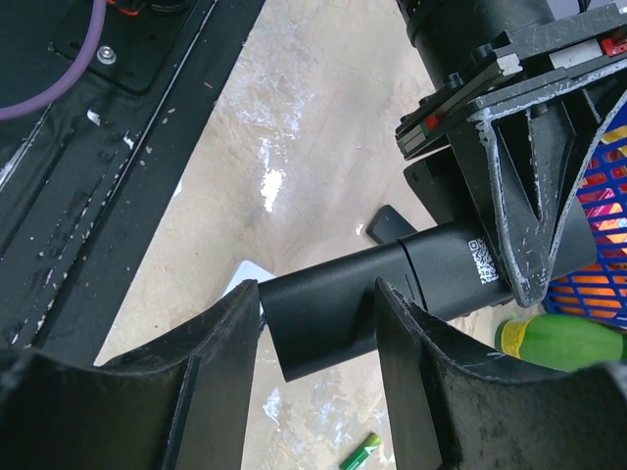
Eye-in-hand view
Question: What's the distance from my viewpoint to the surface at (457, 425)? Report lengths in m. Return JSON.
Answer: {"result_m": 0.061}

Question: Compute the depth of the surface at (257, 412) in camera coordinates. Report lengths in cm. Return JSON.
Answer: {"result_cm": 31.3}

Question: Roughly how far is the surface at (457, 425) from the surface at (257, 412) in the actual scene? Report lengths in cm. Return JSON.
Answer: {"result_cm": 28.4}

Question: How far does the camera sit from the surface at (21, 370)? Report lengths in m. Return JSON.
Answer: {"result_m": 0.034}

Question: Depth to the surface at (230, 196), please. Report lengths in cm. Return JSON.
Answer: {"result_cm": 33.1}

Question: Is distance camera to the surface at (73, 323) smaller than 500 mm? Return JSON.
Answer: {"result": true}

